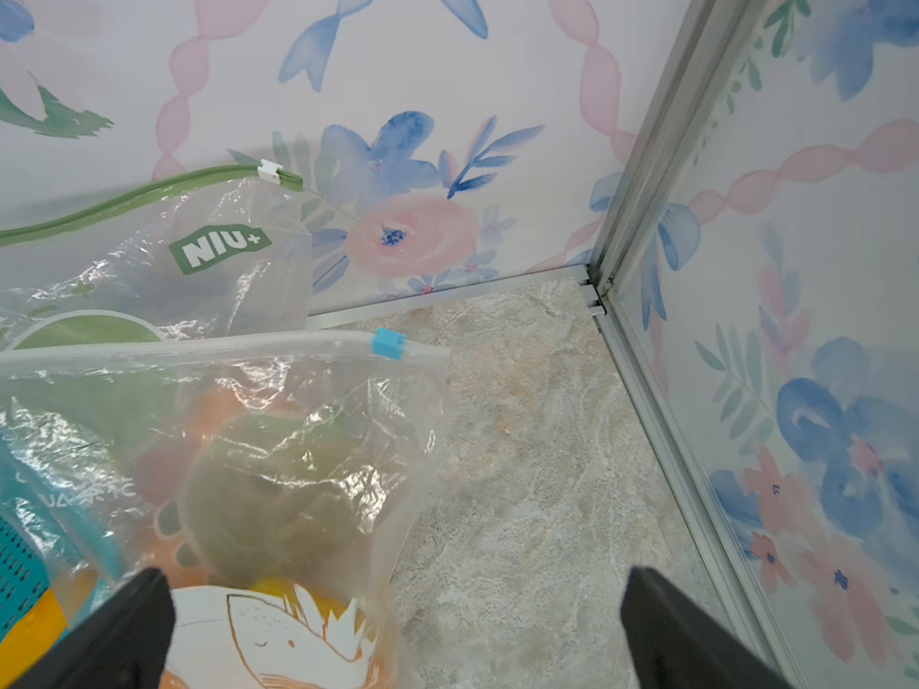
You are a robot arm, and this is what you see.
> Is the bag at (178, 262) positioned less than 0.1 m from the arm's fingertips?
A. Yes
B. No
B. No
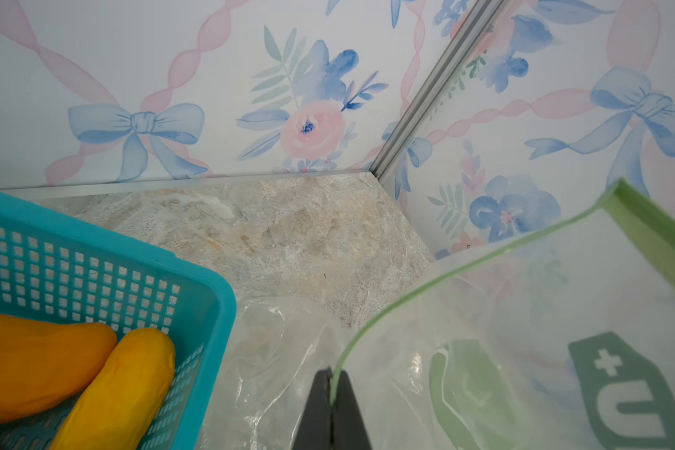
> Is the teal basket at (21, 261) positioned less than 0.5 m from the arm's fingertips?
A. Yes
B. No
A. Yes
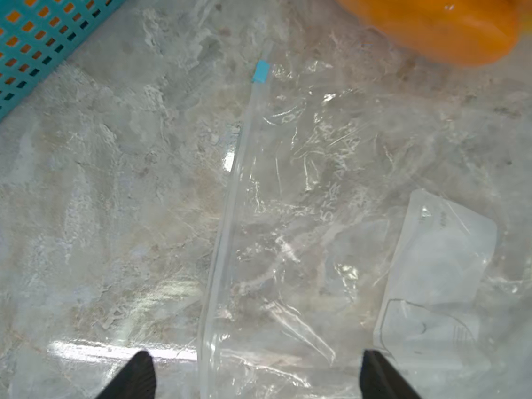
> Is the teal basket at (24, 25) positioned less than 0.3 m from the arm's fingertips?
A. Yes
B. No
A. Yes
